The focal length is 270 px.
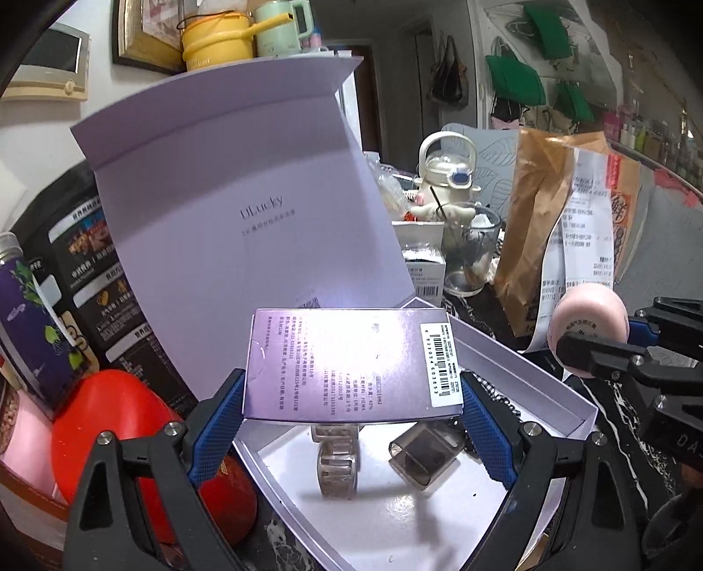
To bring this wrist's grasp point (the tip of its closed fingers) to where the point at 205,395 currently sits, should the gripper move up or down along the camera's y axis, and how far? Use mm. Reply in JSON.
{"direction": "down", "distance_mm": 37}

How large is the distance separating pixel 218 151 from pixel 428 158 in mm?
322

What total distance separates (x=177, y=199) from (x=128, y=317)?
9.3cm

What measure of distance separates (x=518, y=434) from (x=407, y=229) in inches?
10.42

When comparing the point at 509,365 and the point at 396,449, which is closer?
the point at 396,449

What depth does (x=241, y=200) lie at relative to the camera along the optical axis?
0.17 meters

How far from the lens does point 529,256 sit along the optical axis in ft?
0.76

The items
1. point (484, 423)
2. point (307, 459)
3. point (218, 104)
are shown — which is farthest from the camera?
point (307, 459)

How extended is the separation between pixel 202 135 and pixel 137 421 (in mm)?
191

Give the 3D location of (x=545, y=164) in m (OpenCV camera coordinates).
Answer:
(0.190, -0.130, 0.187)

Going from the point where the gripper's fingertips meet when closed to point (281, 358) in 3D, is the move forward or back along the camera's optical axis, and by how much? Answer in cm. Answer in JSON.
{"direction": "back", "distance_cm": 2.3}

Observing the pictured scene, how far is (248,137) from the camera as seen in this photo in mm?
171

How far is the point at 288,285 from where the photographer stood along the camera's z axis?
0.20m

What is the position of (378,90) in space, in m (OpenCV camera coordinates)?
(0.380, -2.757, 2.802)

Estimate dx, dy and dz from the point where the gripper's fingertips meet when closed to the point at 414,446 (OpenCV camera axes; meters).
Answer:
(0.048, 0.077, 0.046)

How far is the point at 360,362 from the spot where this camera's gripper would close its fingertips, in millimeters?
25

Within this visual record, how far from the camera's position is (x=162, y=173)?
0.461ft

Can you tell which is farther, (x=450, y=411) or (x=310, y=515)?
(x=310, y=515)

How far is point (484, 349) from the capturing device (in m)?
0.23

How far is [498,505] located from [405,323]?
19.1cm

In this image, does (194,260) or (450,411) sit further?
(194,260)

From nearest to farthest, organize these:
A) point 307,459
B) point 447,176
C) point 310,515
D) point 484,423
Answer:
point 484,423
point 310,515
point 307,459
point 447,176

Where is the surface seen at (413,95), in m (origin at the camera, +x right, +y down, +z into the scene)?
(0.716, -2.284, 2.365)

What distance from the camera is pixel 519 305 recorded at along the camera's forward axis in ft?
0.88

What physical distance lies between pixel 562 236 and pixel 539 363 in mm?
146

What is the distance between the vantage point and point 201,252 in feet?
0.53

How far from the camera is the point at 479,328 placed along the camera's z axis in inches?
12.07
